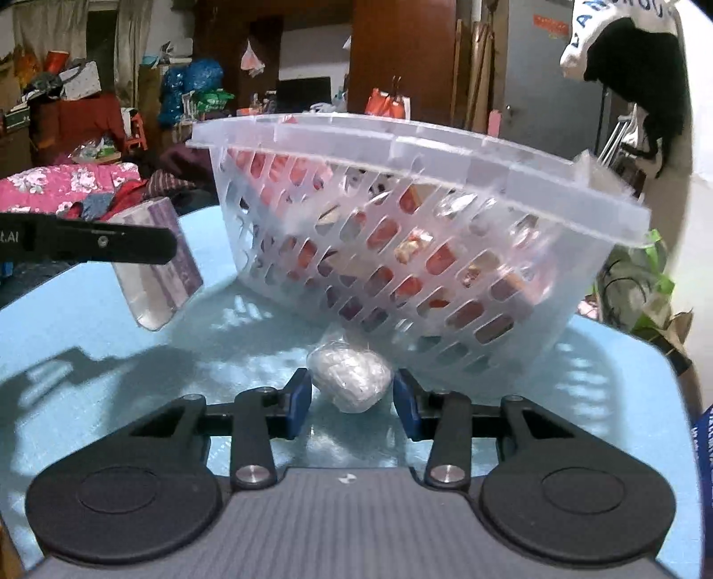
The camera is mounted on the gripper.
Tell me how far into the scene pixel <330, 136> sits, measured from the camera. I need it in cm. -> Approximately 13.6 centimetres.
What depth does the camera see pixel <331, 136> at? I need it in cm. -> Roughly 13.6 centimetres.
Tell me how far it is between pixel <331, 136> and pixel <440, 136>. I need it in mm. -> 183 millimetres or so.
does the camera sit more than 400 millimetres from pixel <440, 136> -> Nope
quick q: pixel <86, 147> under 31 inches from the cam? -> Nope
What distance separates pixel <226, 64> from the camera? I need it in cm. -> The camera is 245.9 centimetres from pixel <226, 64>.
